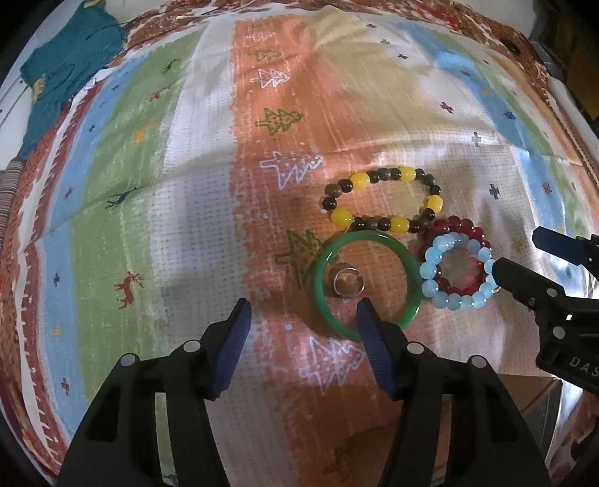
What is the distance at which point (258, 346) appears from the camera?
12.2cm

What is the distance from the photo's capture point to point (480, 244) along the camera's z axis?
0.140 meters

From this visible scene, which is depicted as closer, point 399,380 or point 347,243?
point 399,380

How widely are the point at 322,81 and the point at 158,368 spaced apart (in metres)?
0.262

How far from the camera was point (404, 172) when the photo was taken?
0.159 m

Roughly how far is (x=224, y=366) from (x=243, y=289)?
0.200ft

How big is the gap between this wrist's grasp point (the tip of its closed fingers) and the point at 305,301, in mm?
5

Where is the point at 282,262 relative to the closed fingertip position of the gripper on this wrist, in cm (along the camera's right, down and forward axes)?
(-1.3, -2.5, 1.0)

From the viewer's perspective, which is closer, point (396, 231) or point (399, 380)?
point (399, 380)

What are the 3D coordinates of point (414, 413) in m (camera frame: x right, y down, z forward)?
(0.031, 0.046, 0.046)

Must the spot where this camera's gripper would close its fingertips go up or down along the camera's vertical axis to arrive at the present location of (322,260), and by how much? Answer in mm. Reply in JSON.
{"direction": "up", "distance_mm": 27}

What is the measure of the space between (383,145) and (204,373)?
18.5 cm

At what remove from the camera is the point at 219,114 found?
0.590 ft

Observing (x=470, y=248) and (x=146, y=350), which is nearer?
(x=146, y=350)

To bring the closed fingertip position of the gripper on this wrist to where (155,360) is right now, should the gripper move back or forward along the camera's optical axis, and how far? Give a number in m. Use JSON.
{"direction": "back", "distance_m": 0.063}

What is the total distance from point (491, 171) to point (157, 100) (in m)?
0.375

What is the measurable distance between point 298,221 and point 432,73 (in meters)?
0.290

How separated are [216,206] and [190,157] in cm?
6.1

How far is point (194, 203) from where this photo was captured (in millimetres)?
142

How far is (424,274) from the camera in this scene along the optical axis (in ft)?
0.426

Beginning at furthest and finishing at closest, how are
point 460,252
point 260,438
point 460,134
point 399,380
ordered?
1. point 460,134
2. point 460,252
3. point 260,438
4. point 399,380

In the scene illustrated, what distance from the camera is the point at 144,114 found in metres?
0.184

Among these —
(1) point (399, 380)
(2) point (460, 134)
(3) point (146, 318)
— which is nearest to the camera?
(1) point (399, 380)

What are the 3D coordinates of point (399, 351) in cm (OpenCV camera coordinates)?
(3.5, 3.8, 7.4)

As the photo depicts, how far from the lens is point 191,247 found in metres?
0.138

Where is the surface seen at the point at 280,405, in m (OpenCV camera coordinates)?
(-0.013, 0.092, 0.111)

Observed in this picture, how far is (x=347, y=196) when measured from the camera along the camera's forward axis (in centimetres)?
15.5
